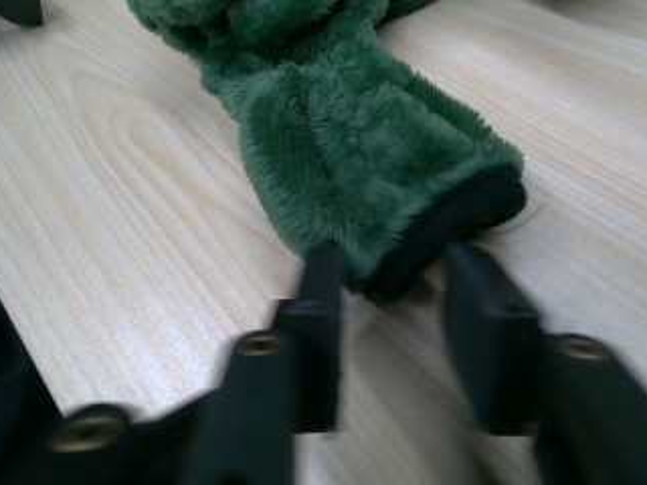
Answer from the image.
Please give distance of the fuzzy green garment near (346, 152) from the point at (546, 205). 6.0 cm
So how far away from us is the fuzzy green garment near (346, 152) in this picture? 11.0 cm
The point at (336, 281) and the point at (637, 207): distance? 9.2 cm
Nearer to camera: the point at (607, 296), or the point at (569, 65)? the point at (607, 296)
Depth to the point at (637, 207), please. 11.4 cm
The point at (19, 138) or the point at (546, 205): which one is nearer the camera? the point at (546, 205)
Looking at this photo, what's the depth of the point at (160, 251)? 14.4 cm
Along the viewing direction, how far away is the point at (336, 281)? 8.0 cm
